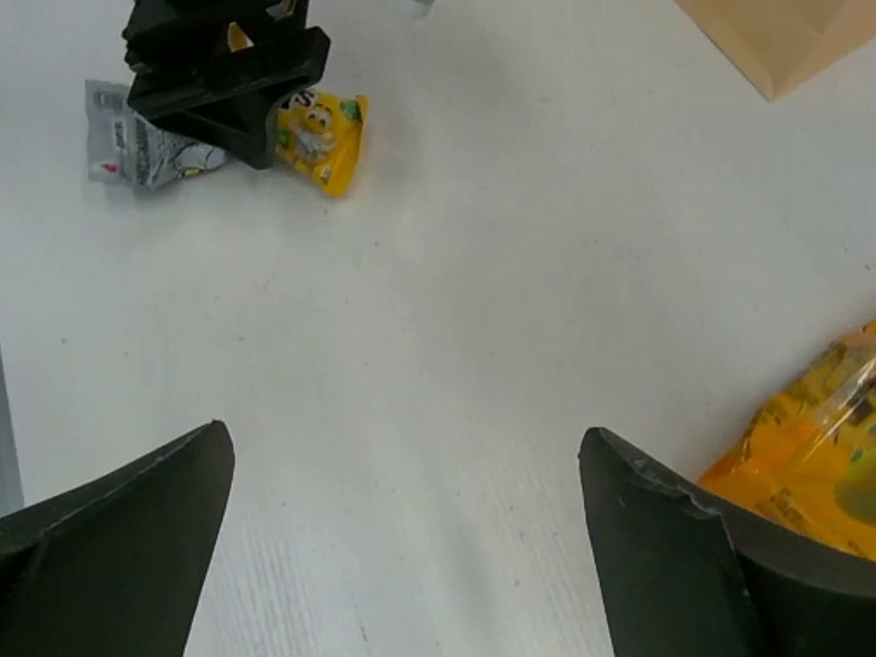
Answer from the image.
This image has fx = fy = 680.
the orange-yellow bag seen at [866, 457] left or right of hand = right
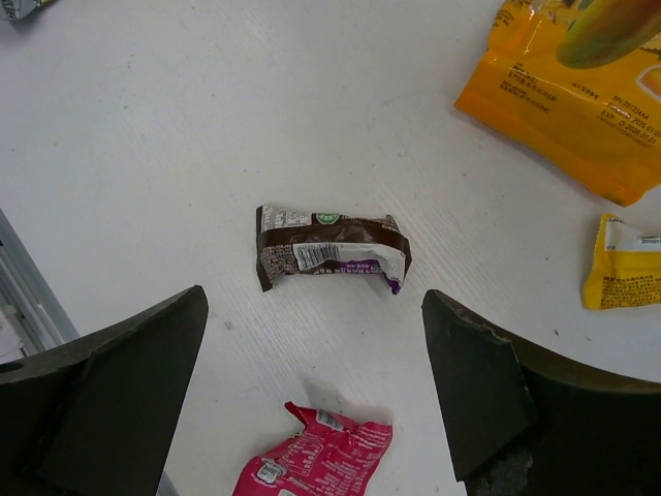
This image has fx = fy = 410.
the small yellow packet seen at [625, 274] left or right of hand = right
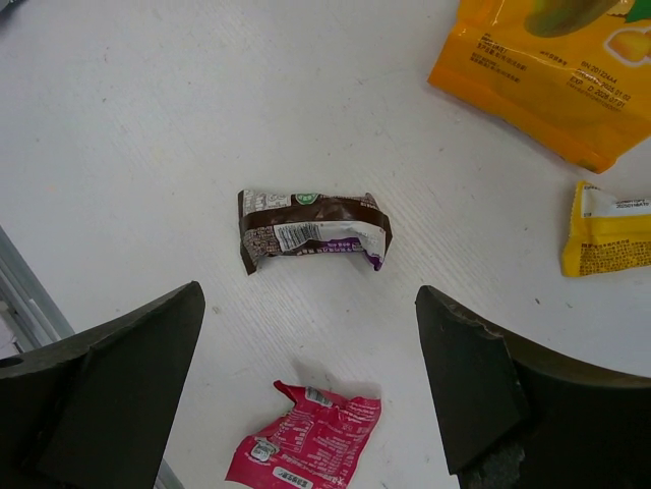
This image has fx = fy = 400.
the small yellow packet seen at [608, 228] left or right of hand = right
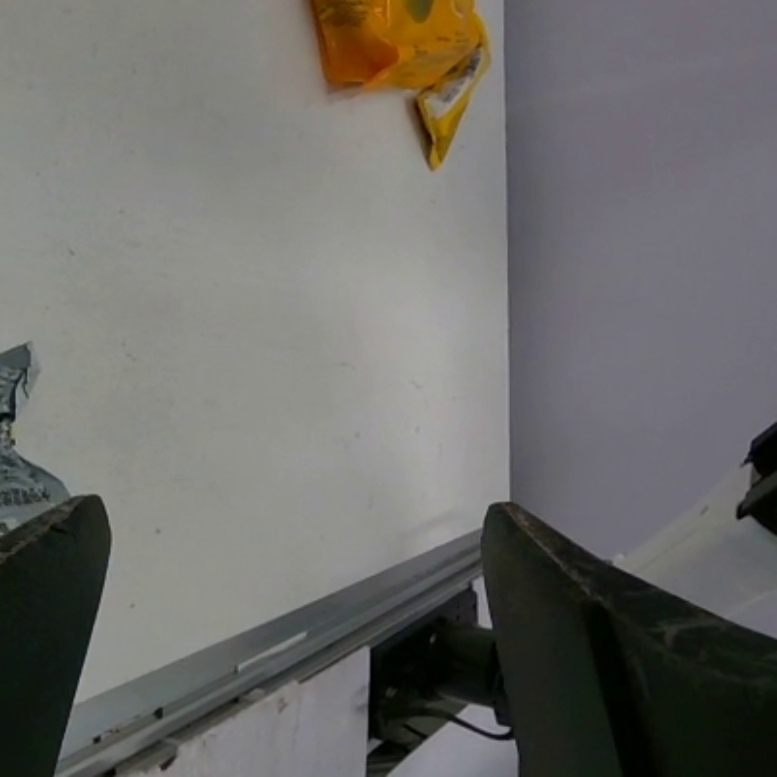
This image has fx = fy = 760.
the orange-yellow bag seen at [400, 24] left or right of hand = right
